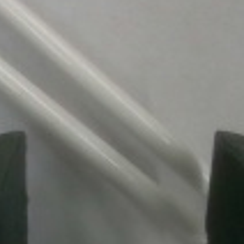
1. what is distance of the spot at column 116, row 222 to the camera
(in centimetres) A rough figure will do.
Approx. 13cm
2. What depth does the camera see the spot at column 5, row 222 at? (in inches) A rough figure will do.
Approx. 3in
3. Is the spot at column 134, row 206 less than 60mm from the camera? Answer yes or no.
No
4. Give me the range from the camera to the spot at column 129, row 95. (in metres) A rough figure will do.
Approx. 0.13m
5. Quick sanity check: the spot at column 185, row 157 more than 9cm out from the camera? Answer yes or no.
Yes
